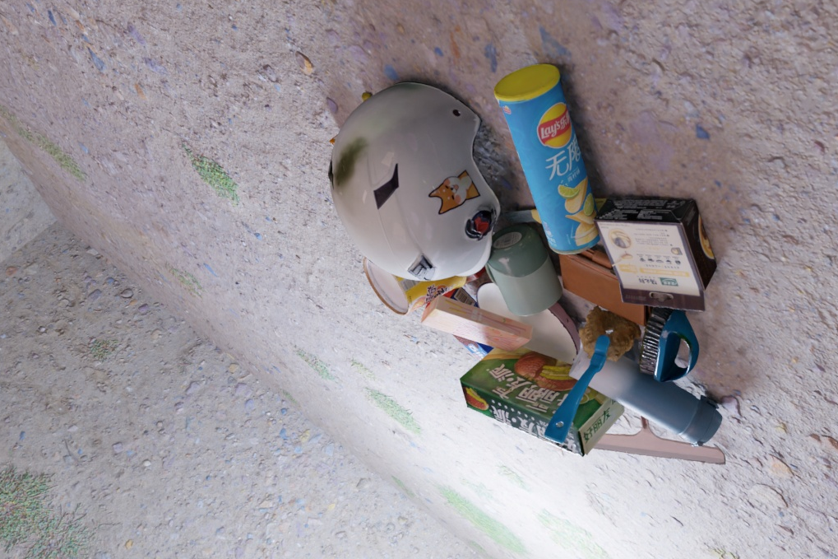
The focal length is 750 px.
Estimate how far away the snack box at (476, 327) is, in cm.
116.5
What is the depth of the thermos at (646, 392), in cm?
107.0
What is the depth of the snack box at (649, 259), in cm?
86.8
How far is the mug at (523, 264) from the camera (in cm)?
105.3
